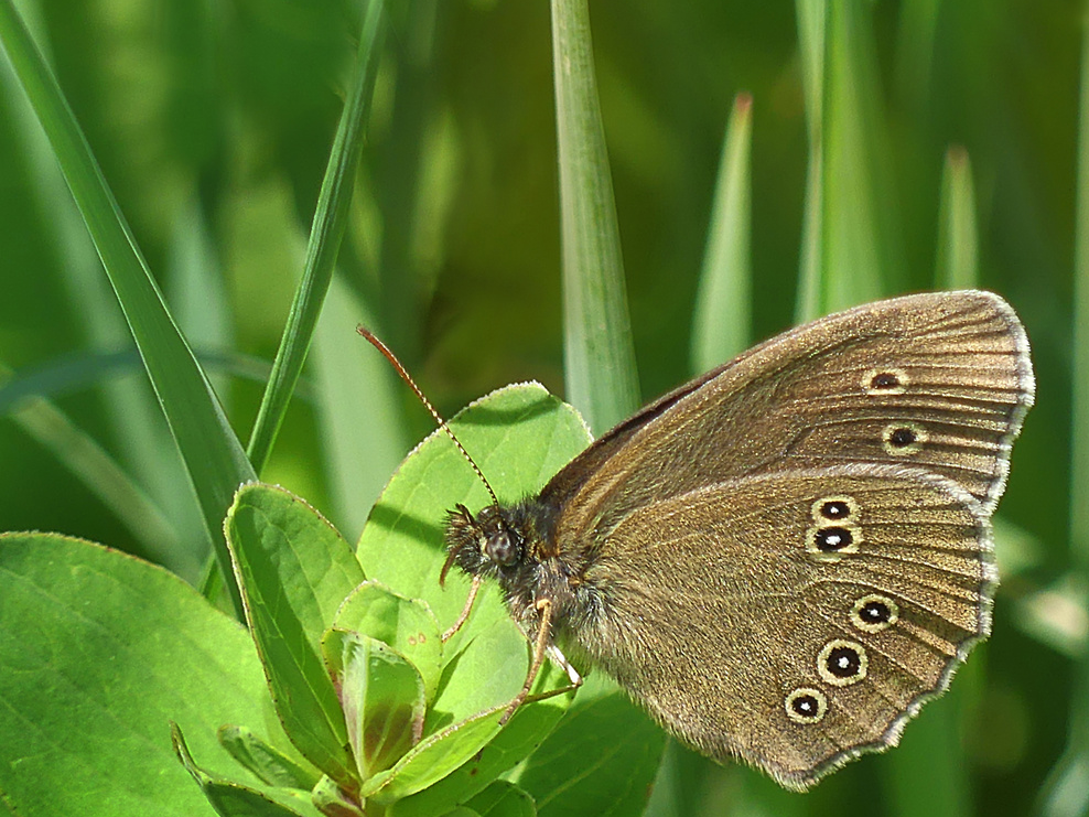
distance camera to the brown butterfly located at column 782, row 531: 9 centimetres
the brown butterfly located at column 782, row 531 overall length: 3 centimetres
